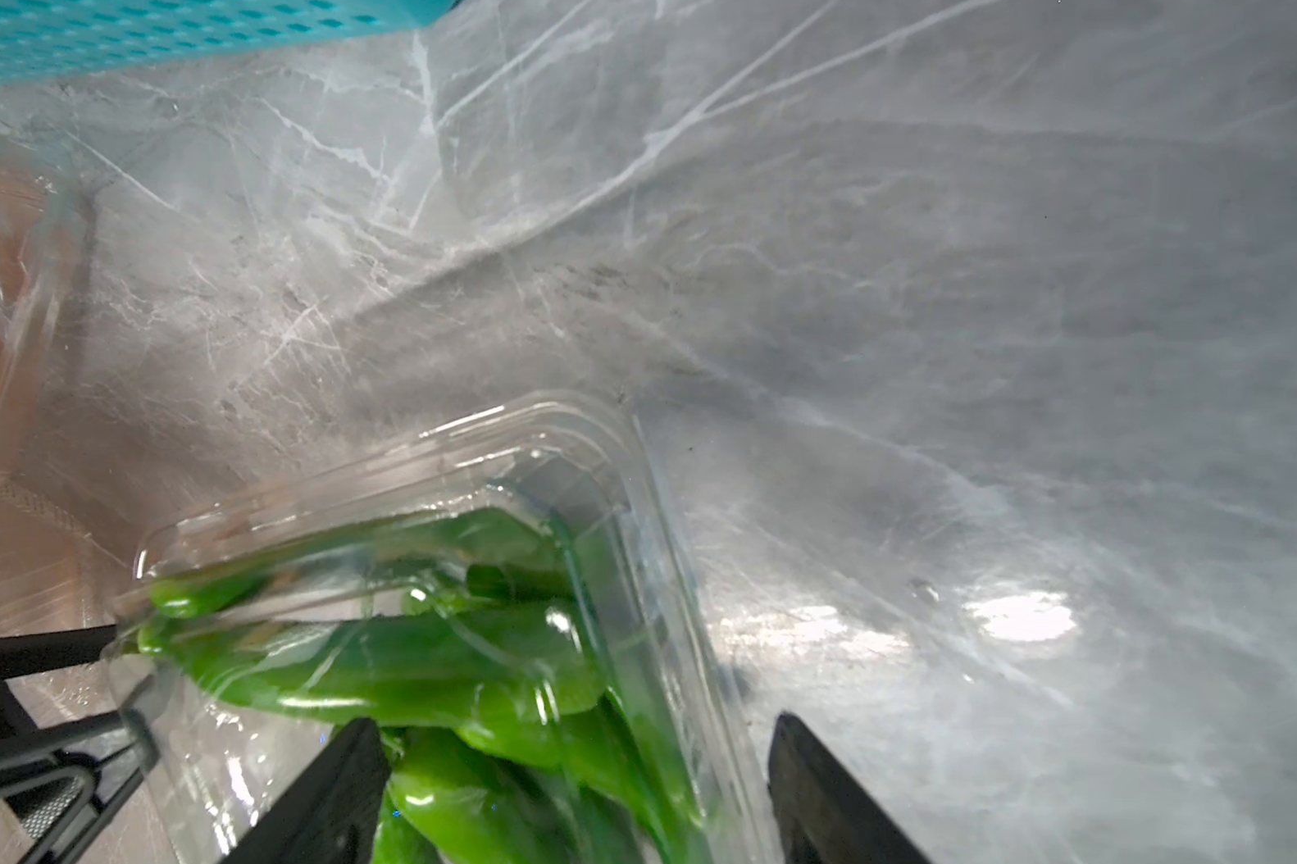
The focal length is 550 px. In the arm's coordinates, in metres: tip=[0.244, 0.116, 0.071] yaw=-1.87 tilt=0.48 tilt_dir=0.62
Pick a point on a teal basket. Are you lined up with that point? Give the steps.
Teal basket: at (73, 15)
Spot straight below the gripper: (660, 600)
Error right in the picture ≈ -0.132 m
Error up in the picture ≈ 0.133 m
Picture right, in the arm's axes = (cos(yaw), sin(yaw)) = (cos(-1.87), sin(-1.87)) = (-0.295, -0.956)
Picture up, in the arm's axes = (-sin(yaw), cos(yaw)) = (0.956, -0.295)
Move = error right × picture right + error up × picture up = -0.132 × (-0.295, -0.956) + 0.133 × (0.956, -0.295) = (0.166, 0.087) m
Goal = tip + move = (0.244, 0.116) + (0.166, 0.087) = (0.410, 0.203) m
Length of the move = √(0.166² + 0.087²) = 0.187 m
Lined up (within 0.02 m)? 0.187 ≥ 0.02, so no
